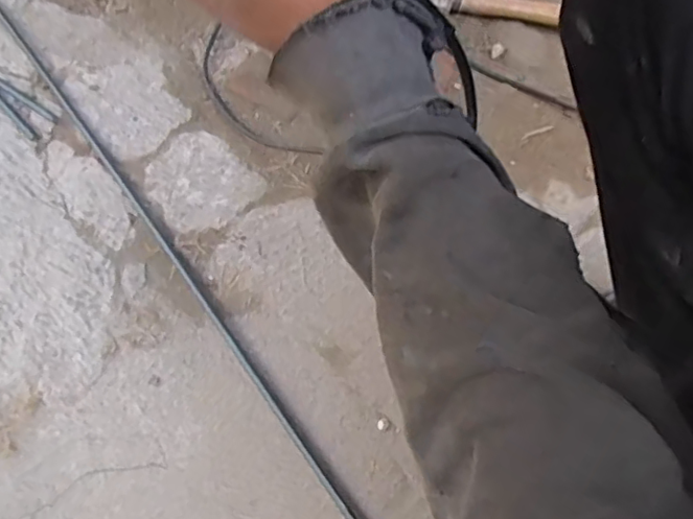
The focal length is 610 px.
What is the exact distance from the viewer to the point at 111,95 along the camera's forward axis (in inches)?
27.58

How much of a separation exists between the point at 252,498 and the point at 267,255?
23.4 centimetres

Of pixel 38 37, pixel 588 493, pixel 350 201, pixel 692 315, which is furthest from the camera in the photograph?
pixel 38 37

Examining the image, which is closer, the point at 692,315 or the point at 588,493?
the point at 588,493

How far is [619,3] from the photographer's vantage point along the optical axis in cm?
25.5

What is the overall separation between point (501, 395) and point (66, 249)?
540 mm

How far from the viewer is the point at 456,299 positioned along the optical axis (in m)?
0.23

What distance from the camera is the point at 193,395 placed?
585 millimetres

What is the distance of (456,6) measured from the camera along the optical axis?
27.93 inches

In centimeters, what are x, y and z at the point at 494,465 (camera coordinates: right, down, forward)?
(5.5, 7.7, 22.9)

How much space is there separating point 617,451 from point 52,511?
516 mm

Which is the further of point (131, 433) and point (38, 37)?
point (38, 37)

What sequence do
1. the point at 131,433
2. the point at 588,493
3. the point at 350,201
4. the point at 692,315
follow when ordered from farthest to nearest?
the point at 131,433, the point at 692,315, the point at 350,201, the point at 588,493

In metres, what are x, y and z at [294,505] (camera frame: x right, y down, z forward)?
(-0.046, 0.219, 0.544)

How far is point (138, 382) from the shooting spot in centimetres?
59.3

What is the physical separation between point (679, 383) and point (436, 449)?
11.6 cm

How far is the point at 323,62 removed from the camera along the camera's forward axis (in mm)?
242

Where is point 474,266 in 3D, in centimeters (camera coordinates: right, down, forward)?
(4.8, 0.3, 23.2)

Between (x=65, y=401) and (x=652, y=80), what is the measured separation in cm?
55.7

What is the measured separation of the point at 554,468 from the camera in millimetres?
219

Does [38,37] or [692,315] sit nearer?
[692,315]

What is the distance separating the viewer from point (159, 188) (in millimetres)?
660

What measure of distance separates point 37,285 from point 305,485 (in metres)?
0.34
